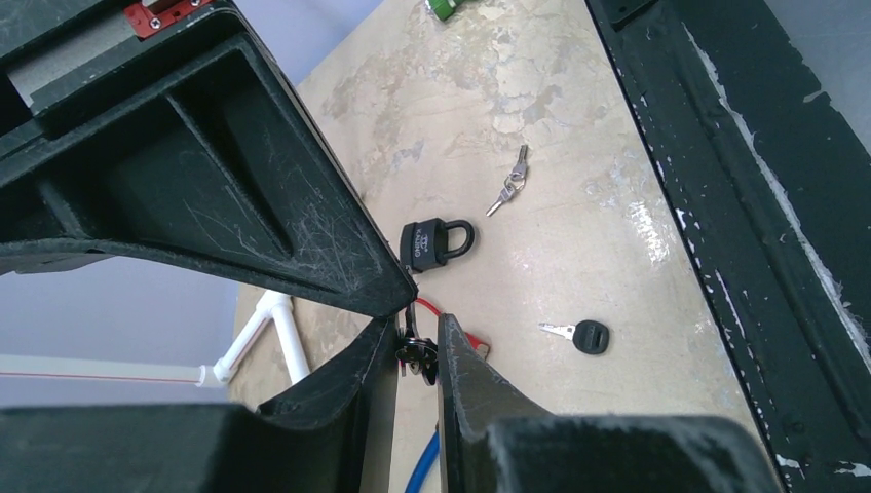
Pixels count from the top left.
Q1. The silver key at (509, 189) is to the right of the end effector, true? (yes/no)
A1. Yes.

Q2. how much further forward from the jaw tips to the silver key at (509, 189)
I need it in cm. Round it.
A2. 26 centimetres.

